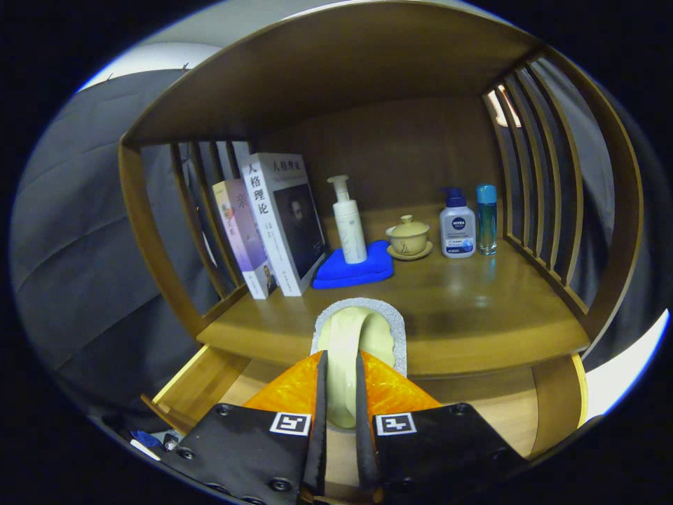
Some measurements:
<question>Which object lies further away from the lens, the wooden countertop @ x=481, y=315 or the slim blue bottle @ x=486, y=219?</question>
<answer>That would be the slim blue bottle.</answer>
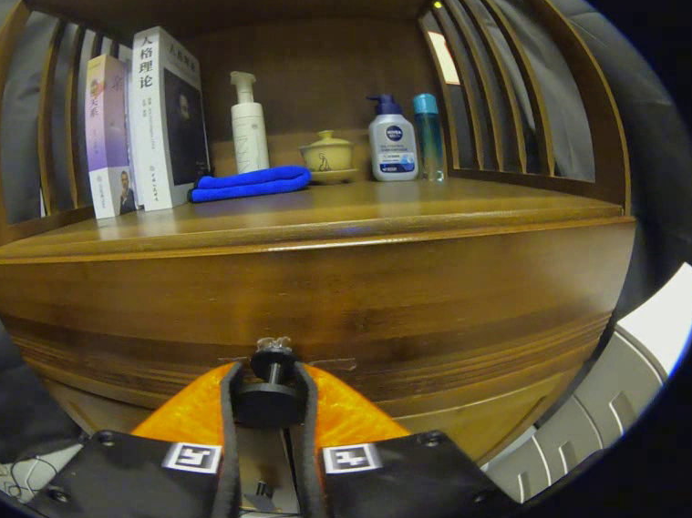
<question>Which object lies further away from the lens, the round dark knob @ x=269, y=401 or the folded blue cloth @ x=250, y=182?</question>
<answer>That would be the folded blue cloth.</answer>
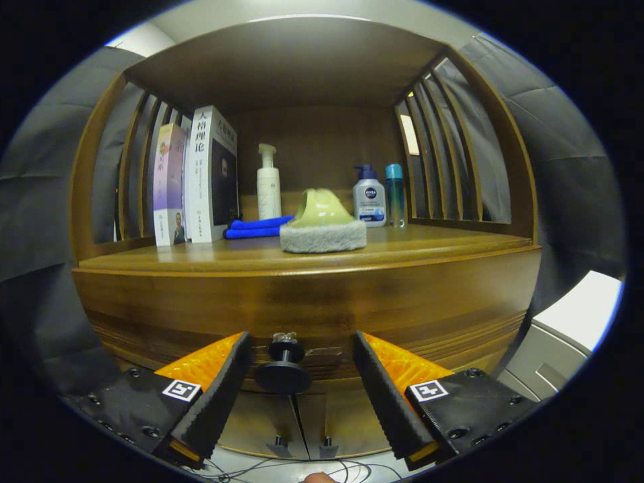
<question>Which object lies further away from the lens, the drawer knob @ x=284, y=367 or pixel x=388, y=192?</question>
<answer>That would be pixel x=388, y=192.</answer>
